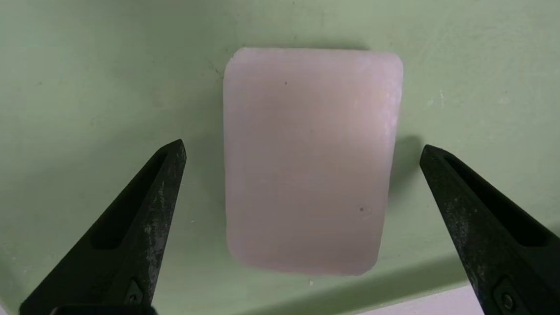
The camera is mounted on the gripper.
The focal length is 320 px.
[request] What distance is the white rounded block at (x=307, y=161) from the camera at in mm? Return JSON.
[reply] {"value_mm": 106}
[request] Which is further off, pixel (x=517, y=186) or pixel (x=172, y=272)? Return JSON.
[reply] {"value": "pixel (x=172, y=272)"}
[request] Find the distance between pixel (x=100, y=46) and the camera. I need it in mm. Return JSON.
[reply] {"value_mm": 129}
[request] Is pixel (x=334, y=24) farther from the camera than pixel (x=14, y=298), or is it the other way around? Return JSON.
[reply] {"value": "pixel (x=14, y=298)"}
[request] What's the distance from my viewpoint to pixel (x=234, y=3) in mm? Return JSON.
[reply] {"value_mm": 120}
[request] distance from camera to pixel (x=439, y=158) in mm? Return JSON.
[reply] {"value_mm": 107}
